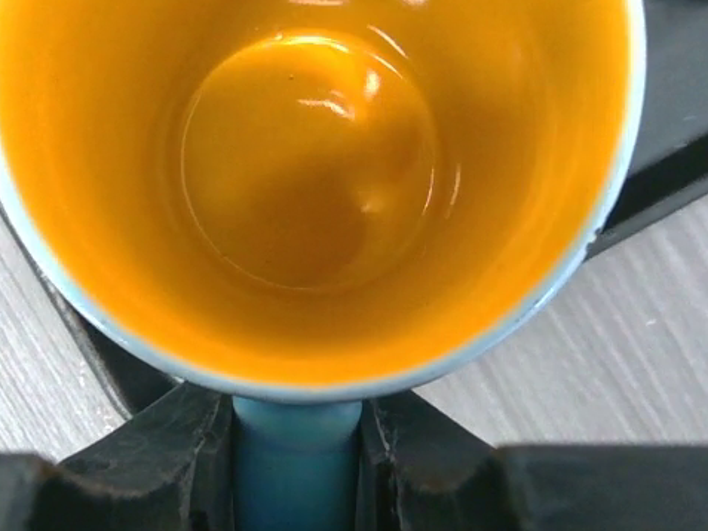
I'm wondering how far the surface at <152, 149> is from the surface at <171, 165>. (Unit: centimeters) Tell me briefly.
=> Around 1.0 cm.
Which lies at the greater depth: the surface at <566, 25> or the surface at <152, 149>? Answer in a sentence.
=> It's the surface at <152, 149>.
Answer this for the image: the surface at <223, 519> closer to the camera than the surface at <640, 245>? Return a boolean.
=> true
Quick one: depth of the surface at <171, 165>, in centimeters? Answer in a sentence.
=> It's roughly 13.0 cm from the lens.
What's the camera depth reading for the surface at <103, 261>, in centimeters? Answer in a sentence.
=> Its depth is about 8.4 cm.
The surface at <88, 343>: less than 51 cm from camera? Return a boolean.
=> true
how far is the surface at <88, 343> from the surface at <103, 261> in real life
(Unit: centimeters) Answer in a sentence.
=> It's about 16.5 cm.
